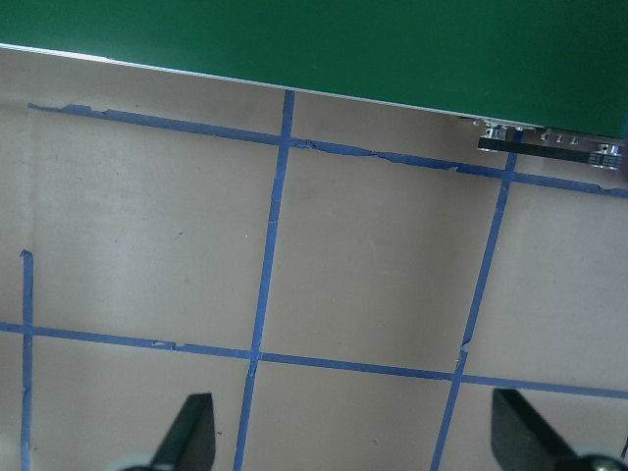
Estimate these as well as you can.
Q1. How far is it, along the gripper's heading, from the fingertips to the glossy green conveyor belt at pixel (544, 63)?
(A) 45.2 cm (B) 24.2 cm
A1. B

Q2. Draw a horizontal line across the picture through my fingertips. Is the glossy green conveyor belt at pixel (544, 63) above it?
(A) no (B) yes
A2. B

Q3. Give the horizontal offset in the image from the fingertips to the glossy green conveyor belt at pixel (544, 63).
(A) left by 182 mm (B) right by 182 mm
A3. B

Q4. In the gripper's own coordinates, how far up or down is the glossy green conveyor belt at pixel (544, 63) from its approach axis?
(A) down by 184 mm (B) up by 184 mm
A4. B

